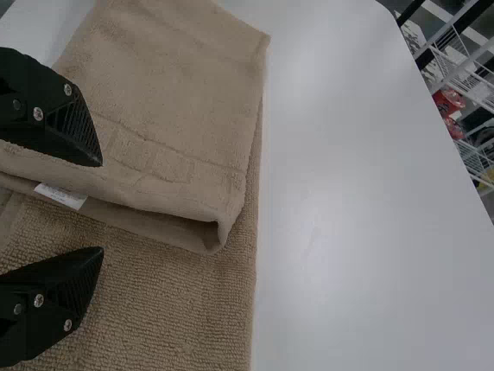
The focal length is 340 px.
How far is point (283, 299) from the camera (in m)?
0.254
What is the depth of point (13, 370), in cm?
15.9
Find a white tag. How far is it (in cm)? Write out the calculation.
Position in the image: (74, 201)
Edge pixels: (35, 189), (83, 203)
Size in the image = sqrt((83 - 35)^2 + (203 - 189)^2) = 50 px
Real size: about 2.8 cm
Depth = focal length * real size / size in the image = 340 * 2.8 / 50 = 19.0 cm
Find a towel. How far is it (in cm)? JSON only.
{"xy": [168, 73], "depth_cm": 31.5}
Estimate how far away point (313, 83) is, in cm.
44.2
